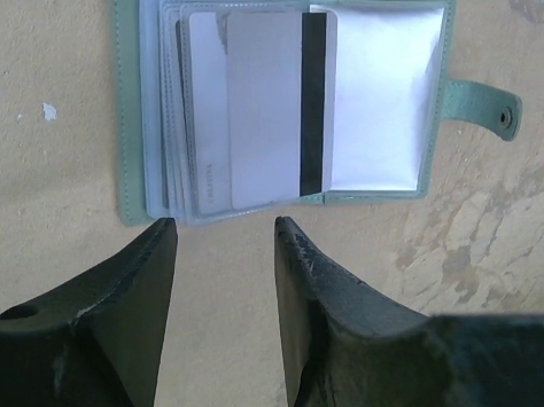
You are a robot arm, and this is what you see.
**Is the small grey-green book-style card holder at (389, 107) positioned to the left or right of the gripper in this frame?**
Right.

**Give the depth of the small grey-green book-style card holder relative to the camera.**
21.2 cm.

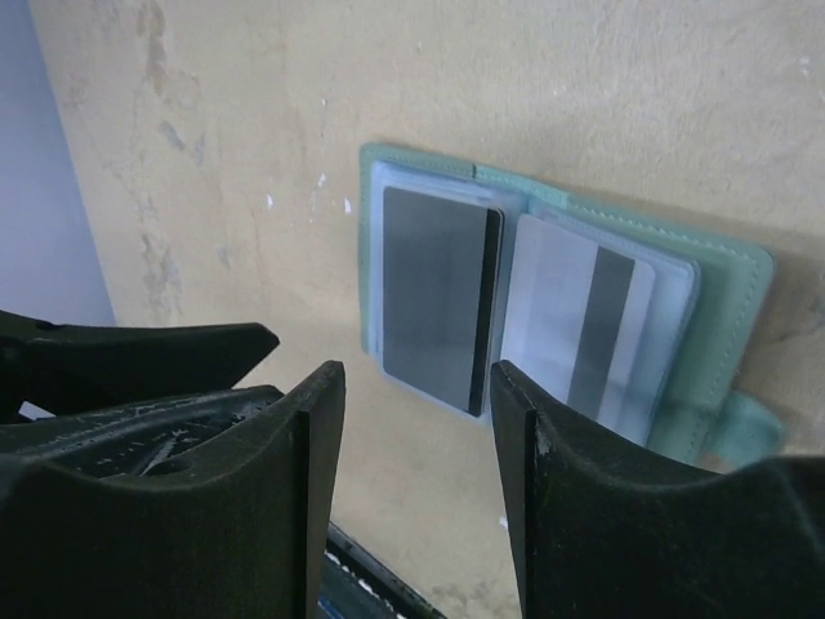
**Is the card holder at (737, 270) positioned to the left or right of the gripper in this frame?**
Right.

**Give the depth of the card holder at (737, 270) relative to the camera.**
13.3 cm.

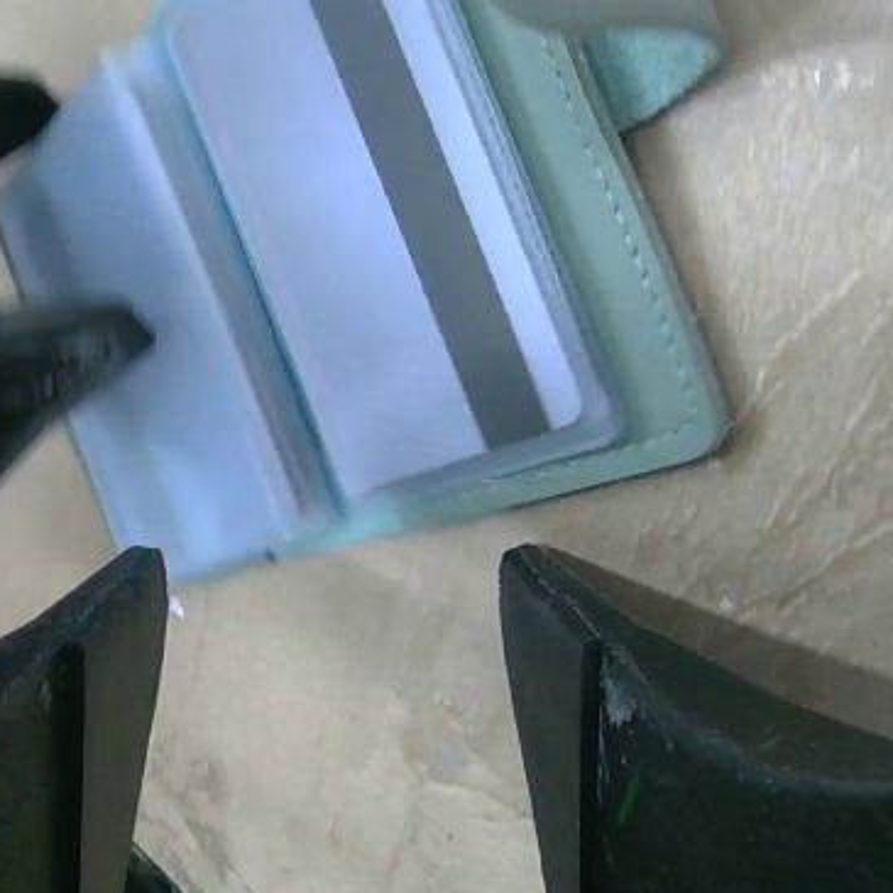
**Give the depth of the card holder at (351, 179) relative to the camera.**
14.2 cm.

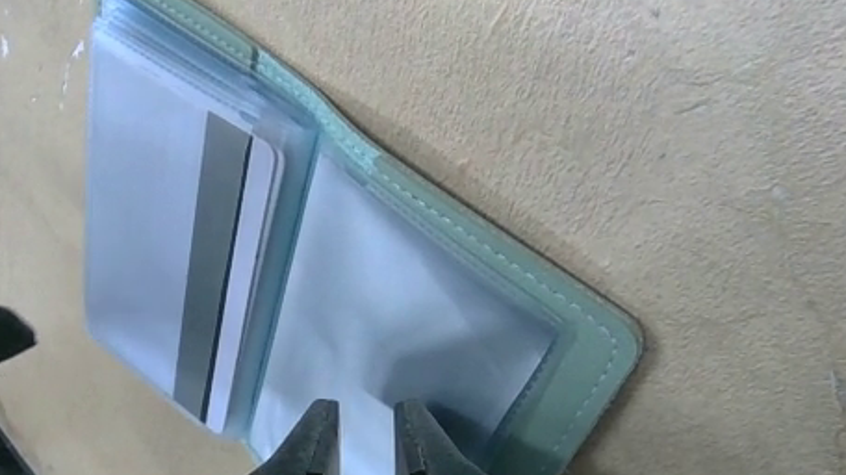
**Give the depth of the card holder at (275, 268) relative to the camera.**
16.2 cm.

